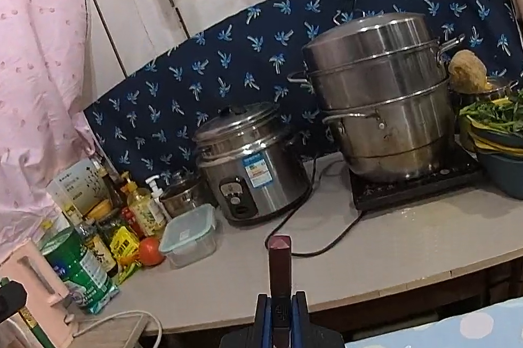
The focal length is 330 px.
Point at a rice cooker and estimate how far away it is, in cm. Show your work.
Pixel: (252, 167)
Endpoints: (208, 184), (293, 139)
Size in the image = √((293 - 208)² + (184 - 139)²) = 96 px
Real size ≈ 22.8 cm
Depth = focal length · real size / size in the image = 330 · 22.8 / 96 = 78.4 cm
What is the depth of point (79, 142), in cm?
100.1
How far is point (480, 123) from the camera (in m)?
0.49
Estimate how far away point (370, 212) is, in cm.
66.9
